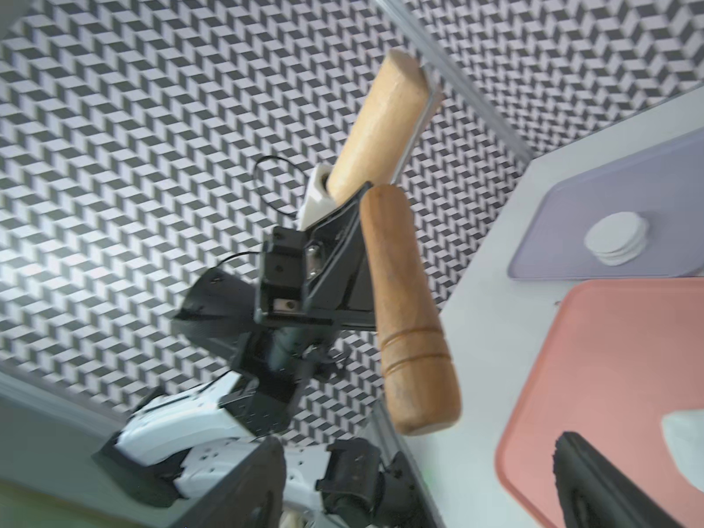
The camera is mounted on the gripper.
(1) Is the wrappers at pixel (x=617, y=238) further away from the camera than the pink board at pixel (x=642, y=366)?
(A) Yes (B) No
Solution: (A) Yes
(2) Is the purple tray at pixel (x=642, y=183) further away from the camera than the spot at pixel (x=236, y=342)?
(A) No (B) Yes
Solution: (B) Yes
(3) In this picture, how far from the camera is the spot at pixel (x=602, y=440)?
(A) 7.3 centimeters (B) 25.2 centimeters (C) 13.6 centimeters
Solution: (B) 25.2 centimeters
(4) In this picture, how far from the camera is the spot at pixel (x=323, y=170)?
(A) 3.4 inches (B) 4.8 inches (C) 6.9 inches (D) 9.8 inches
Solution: (D) 9.8 inches
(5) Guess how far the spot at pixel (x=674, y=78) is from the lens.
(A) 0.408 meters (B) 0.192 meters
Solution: (A) 0.408 meters
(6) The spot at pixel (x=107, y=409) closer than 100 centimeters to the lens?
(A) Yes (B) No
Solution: (A) Yes
